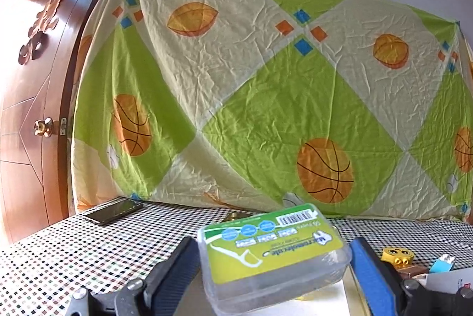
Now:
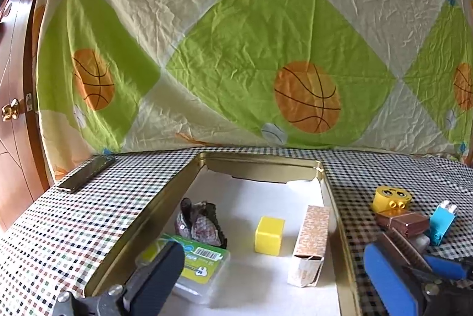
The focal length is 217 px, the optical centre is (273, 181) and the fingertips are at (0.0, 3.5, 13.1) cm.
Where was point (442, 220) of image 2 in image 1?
[441, 270]
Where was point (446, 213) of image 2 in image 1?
[445, 264]
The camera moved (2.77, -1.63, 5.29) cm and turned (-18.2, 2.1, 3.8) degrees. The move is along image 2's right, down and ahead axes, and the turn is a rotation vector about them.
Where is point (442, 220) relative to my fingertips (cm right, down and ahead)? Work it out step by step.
In image 1: (441, 270)
Lens distortion: too large to triangulate
Depth: about 22.5 cm
Right of the camera: about 23.0 cm
Down from the camera: about 5.3 cm
Offset = (right, down, depth) - fingertips = (23.0, 5.3, 22.5) - (0.0, 3.5, 13.1) = (23.0, 1.8, 9.4) cm
Between the fingers? no
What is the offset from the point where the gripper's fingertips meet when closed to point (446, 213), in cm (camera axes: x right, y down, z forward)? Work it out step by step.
In image 1: (445, 264)
Lens distortion: too large to triangulate
Depth: about 22.8 cm
Right of the camera: about 24.1 cm
Down from the camera: about 4.5 cm
Offset = (right, down, depth) - fingertips = (24.1, 4.5, 22.8) - (0.0, 3.5, 13.1) = (24.1, 1.0, 9.7) cm
Between the fingers? no
